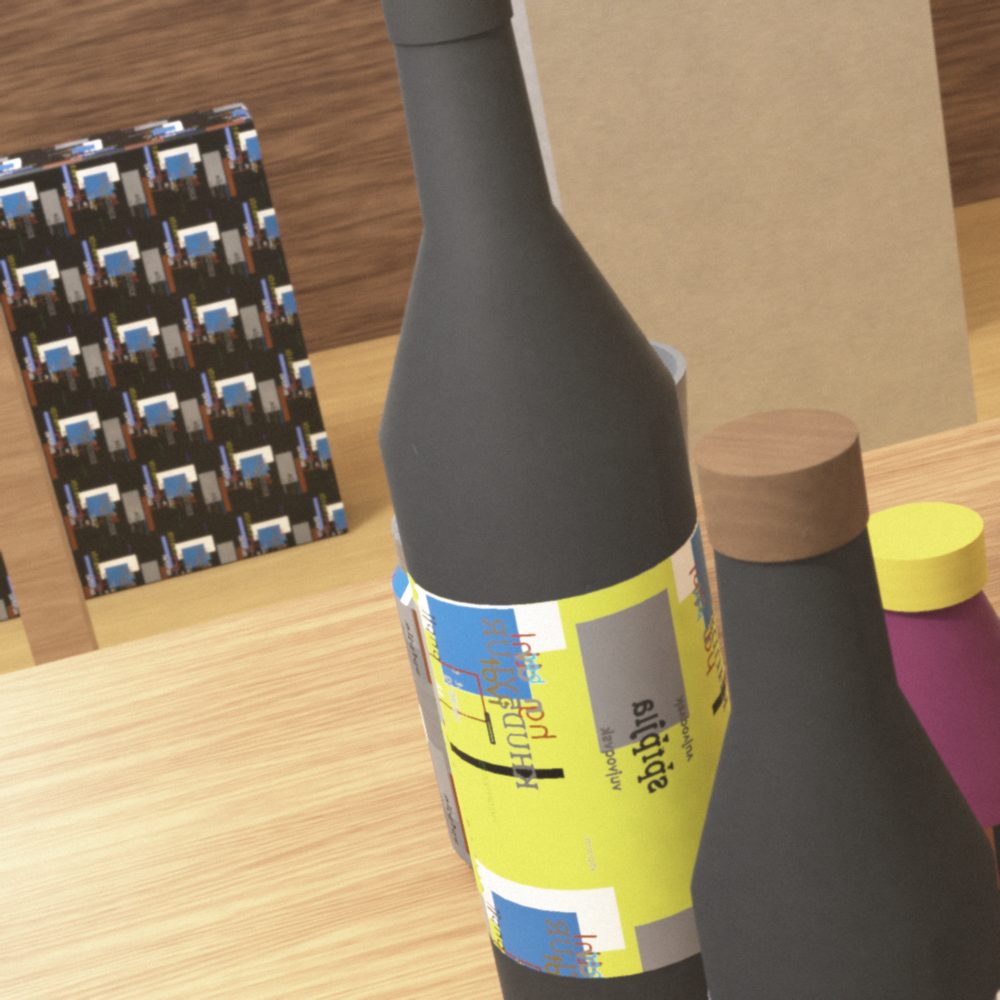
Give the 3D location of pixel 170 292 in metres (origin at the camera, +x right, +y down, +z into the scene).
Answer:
(-0.441, -0.278, 3.166)

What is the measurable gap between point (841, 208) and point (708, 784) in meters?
1.725

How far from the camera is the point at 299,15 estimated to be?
387.4 centimetres

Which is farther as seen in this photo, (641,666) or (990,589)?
(990,589)

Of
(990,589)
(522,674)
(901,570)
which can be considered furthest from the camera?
(990,589)

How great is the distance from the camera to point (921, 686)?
0.539 m

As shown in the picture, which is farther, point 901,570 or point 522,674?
point 522,674

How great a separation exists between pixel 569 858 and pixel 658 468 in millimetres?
105

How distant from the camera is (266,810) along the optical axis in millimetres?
813

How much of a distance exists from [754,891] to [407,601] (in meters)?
0.280

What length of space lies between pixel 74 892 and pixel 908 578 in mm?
363

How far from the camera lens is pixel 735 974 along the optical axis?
0.455 m

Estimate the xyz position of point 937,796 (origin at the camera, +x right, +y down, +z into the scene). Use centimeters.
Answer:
(8.3, 5.6, 44.7)

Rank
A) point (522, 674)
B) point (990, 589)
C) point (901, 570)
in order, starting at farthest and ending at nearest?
point (990, 589) → point (522, 674) → point (901, 570)

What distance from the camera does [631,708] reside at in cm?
58.8

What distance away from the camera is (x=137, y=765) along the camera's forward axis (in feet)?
2.823

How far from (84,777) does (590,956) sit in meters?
0.300

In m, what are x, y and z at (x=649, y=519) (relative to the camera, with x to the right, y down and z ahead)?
(0.036, 0.005, 0.577)

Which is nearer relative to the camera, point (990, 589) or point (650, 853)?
point (650, 853)

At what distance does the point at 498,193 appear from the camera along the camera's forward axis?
0.557 metres

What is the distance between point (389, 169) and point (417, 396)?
3464mm

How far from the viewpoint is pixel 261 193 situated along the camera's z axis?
314.3 cm

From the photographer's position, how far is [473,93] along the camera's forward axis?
0.548 metres
